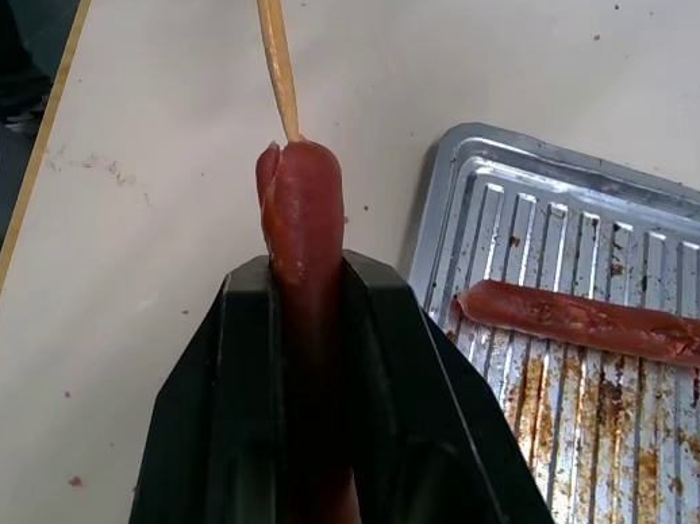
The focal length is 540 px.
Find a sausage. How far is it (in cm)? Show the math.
Position in the image: (649, 334)
Endpoints: (585, 344), (594, 299)
Size in pixels = √((594 - 585)² + (344 - 299)²) = 46 px
Real size ≈ 1.6 cm
Distance = focal length × real size / size in pixels = 540 × 1.6 / 46 = 18.8 cm
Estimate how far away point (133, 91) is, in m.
0.248
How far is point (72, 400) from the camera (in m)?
0.189
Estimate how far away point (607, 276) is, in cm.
20.1
